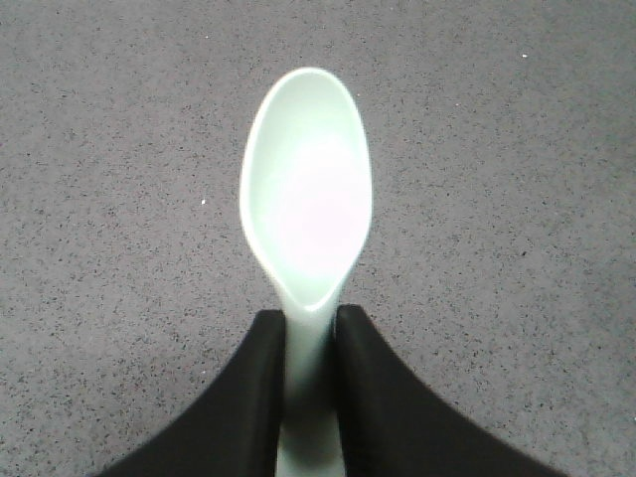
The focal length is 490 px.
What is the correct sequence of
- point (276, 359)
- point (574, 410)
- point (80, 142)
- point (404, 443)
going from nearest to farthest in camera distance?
point (404, 443)
point (276, 359)
point (574, 410)
point (80, 142)

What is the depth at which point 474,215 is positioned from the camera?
48.9cm

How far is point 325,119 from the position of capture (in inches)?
5.04

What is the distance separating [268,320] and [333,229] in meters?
0.031

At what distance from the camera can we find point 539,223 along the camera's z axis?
0.490 metres

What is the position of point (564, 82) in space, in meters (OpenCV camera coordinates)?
(0.311, -0.162, 0.599)

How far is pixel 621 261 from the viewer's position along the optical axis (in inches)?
18.67

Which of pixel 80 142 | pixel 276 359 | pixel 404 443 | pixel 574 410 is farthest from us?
pixel 80 142

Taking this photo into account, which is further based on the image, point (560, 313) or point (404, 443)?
point (560, 313)

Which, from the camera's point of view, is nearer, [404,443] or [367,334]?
[404,443]

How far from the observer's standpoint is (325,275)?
4.90 inches

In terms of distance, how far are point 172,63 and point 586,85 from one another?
49.3 centimetres

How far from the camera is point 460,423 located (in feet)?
0.237

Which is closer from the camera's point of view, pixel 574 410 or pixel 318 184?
pixel 318 184

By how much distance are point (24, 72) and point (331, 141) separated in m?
0.529

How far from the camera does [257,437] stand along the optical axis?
6.9 centimetres

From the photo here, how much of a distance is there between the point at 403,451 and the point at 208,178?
1.440 ft

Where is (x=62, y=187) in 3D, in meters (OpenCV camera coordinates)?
(-0.231, -0.028, 0.464)

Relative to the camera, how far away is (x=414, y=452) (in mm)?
63

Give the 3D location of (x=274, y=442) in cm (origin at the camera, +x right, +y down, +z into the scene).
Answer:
(-0.6, 4.2, 9.1)

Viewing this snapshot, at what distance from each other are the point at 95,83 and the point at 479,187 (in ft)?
1.384

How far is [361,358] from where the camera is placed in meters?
0.092

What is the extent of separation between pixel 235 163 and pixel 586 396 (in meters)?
0.374
